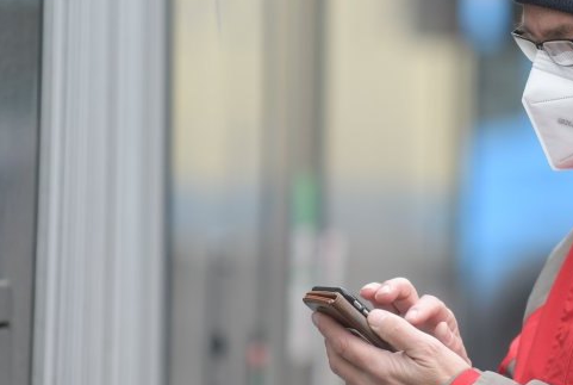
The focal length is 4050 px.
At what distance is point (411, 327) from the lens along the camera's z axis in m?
4.16

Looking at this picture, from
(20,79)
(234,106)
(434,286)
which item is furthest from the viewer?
(434,286)

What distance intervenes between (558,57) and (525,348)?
1.11 feet

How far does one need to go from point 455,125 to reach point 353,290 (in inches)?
114

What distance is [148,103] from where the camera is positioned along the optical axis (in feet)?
19.9

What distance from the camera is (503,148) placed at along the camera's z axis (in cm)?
1804

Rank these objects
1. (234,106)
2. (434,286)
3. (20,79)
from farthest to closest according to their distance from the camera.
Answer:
(434,286) > (234,106) > (20,79)

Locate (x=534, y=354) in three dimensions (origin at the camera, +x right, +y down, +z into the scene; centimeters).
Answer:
(27, 17, 437)

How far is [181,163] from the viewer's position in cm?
644

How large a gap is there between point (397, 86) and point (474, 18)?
16.3 feet

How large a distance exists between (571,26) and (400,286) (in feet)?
1.23

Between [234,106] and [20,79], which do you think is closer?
[20,79]

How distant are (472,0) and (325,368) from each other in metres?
5.93

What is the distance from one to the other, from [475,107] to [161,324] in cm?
1051

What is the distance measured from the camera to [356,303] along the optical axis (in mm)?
4170

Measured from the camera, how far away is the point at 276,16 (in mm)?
8082

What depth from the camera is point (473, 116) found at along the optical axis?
14.9 metres

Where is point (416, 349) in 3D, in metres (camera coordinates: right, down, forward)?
(0.13, 0.16, 4.11)

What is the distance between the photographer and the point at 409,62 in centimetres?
1127

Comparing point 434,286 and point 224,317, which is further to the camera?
point 434,286

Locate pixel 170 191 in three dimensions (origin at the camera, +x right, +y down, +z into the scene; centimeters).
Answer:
(-18, 0, 631)

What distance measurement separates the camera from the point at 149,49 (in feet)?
19.8
